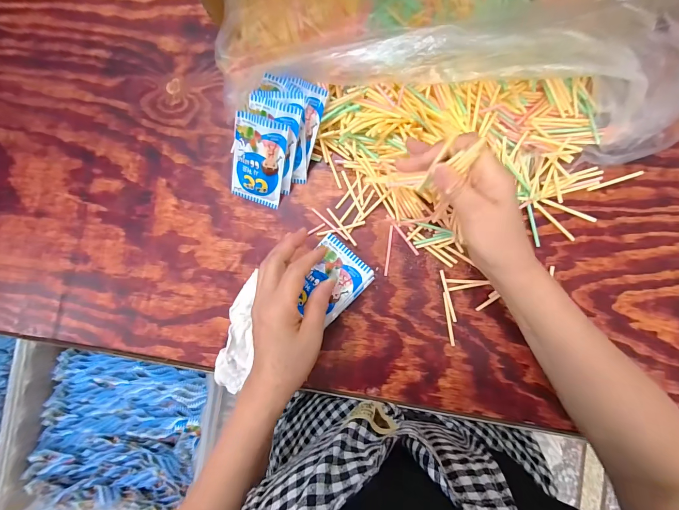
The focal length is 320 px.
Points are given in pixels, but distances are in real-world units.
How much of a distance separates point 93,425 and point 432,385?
0.596m

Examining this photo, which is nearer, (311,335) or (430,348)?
(311,335)

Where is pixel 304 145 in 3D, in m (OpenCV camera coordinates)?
(-0.042, -0.134, 0.388)

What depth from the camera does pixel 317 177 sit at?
41.0 centimetres

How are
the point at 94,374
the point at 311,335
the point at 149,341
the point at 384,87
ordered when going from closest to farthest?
the point at 311,335 → the point at 384,87 → the point at 149,341 → the point at 94,374

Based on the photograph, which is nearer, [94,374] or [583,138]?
[583,138]

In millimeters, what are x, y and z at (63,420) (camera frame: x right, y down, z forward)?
(-479, 287, 554)

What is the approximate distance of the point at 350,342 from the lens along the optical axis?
0.393 metres

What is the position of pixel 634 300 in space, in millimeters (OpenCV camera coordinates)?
(326, 50, 353)

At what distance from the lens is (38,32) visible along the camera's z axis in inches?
18.58

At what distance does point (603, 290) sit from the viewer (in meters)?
0.358

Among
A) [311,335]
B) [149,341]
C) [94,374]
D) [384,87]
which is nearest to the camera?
[311,335]

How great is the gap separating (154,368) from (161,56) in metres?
0.497

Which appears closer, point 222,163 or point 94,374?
point 222,163

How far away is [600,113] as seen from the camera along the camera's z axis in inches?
13.71

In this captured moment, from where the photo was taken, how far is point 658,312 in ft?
1.151

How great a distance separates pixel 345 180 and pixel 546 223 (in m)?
0.241

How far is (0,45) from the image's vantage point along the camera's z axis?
47.8 centimetres

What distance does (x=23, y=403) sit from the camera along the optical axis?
526 millimetres

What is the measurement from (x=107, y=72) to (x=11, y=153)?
0.617 feet

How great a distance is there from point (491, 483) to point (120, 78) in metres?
0.627

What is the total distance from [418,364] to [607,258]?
243 millimetres

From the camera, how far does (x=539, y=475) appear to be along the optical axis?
35.8 centimetres
